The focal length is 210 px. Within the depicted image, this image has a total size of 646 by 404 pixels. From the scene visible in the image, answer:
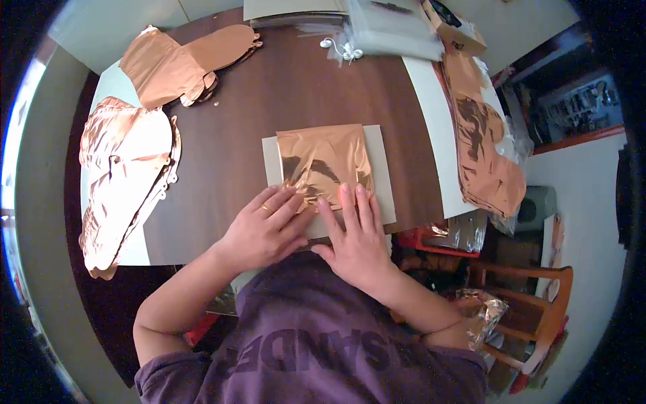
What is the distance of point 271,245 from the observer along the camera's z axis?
25.0 cm

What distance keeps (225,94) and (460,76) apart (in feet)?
1.72

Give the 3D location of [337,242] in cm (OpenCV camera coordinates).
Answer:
(2.6, 6.5, 28.2)

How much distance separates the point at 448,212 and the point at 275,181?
317 millimetres

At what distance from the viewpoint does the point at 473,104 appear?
0.35 m

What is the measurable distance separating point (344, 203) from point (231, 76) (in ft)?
1.01

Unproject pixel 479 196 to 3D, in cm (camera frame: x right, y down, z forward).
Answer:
(34.0, 0.2, 33.9)

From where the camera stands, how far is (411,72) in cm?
34.1

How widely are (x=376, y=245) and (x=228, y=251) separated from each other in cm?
19.5

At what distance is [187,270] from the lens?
0.737 feet

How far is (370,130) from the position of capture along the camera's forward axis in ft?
1.03

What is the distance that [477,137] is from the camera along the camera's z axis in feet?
1.13

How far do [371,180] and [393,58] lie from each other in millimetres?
277

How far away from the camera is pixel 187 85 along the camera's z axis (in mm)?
285

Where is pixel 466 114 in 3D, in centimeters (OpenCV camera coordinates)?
(33.4, -18.2, 34.9)

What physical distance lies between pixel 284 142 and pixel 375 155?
0.14m

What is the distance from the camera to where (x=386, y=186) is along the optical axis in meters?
0.32

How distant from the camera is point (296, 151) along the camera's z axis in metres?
0.30
